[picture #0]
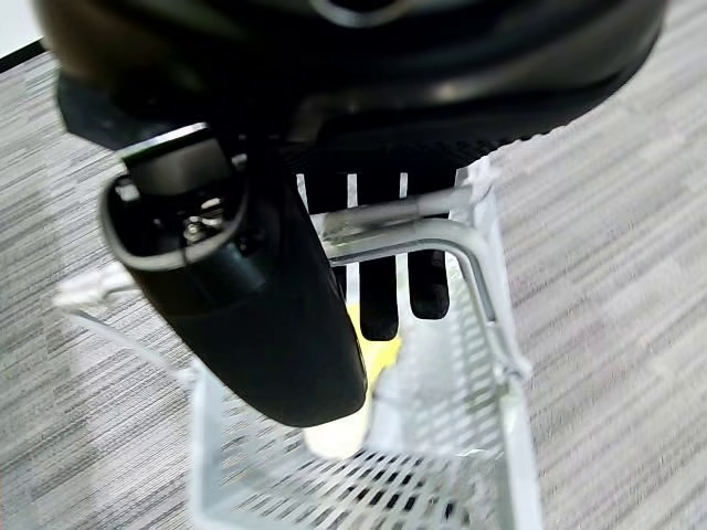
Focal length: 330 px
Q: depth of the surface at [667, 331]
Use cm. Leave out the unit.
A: 56.2
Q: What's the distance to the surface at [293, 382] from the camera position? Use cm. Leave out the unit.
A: 7.0
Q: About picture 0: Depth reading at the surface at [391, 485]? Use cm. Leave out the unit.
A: 28.9
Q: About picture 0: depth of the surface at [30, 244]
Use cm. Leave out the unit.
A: 88.5
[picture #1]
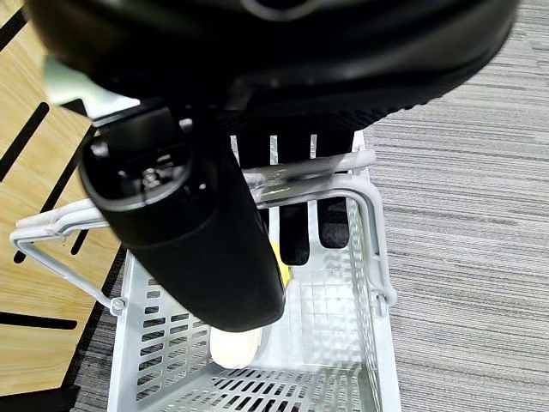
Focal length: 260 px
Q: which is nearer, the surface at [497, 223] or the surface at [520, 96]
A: surface at [497, 223]
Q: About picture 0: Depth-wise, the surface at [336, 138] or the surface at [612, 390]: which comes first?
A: surface at [336, 138]
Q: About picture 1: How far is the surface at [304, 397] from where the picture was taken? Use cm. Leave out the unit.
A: 29.6
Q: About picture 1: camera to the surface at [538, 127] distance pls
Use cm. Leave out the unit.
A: 71.6
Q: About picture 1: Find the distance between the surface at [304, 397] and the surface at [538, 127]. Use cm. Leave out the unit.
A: 94.0
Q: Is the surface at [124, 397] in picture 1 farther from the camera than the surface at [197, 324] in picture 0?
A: Yep
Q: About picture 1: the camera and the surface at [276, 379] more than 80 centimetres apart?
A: Nope
